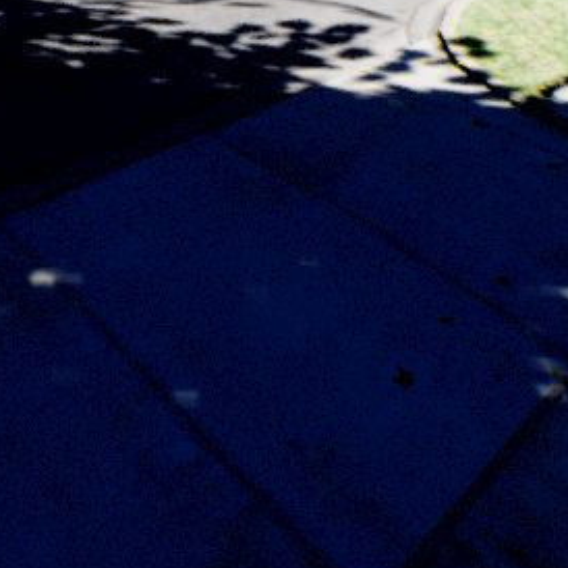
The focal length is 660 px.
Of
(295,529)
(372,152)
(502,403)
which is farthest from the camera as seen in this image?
(372,152)

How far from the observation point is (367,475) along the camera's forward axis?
3.75 meters

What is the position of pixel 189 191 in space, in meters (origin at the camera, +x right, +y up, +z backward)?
(-0.74, 0.72, -5.09)

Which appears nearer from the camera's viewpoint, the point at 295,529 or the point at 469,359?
the point at 295,529

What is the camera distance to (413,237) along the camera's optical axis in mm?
5130

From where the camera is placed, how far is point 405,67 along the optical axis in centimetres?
728

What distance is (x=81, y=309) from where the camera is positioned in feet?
13.2

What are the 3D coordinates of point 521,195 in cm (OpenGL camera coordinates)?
(181, 76, -573)

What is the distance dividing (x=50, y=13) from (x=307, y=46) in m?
3.10

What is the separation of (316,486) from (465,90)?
188 inches

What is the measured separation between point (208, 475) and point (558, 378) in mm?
2197

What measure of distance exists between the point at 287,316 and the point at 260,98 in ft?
9.29

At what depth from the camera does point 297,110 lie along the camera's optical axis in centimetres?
627

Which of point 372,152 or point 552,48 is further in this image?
point 552,48

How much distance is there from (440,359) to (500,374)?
33cm

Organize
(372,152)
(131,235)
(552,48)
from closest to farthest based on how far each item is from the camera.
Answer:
(131,235) → (372,152) → (552,48)

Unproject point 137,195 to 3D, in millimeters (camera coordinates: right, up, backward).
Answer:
(-1121, 677, -4963)

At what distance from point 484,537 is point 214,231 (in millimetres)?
2329

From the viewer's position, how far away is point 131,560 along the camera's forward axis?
318 cm

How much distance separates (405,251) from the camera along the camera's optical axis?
500 cm

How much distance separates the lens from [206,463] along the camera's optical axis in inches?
141

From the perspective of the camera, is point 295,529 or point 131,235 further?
point 131,235

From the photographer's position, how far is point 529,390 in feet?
14.3
